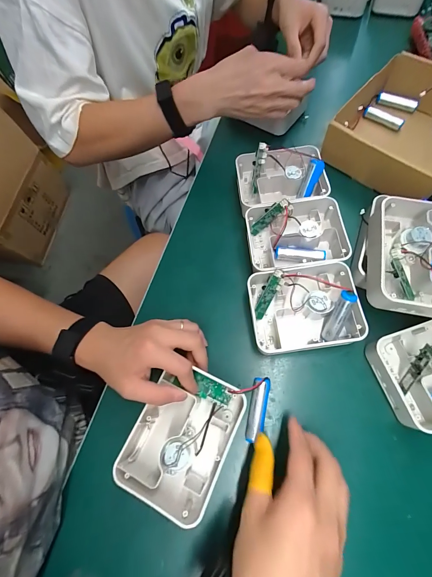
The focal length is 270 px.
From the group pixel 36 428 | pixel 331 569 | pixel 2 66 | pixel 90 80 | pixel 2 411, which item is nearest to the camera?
pixel 331 569

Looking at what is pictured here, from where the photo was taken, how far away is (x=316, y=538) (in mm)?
205

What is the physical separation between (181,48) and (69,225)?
1.02m

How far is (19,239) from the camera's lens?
3.404ft

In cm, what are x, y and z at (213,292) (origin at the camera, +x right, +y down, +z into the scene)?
(-0.3, 0.3, 39.7)

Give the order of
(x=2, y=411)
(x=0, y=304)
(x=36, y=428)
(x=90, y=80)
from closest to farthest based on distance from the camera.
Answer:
(x=2, y=411), (x=36, y=428), (x=0, y=304), (x=90, y=80)

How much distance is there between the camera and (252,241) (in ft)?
1.30

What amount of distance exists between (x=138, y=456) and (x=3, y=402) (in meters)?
0.14

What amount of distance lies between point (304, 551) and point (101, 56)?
2.042ft

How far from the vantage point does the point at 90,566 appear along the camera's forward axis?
0.31 m

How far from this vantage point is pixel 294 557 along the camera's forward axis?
0.20 m

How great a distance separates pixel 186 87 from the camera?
34.9 cm

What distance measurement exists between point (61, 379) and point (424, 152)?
0.62 m

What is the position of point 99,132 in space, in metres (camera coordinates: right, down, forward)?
(-0.166, -0.225, 0.387)

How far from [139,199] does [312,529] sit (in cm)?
63.8

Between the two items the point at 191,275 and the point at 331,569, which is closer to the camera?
the point at 331,569

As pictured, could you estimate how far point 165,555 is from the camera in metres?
0.31

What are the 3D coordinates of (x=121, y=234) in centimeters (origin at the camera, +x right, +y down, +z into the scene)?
(-42.7, -24.9, 125.5)

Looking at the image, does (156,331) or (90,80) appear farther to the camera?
(90,80)

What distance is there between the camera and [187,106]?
1.162ft

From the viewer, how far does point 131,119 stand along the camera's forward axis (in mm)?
376

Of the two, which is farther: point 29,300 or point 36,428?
point 29,300

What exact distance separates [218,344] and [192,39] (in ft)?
1.78
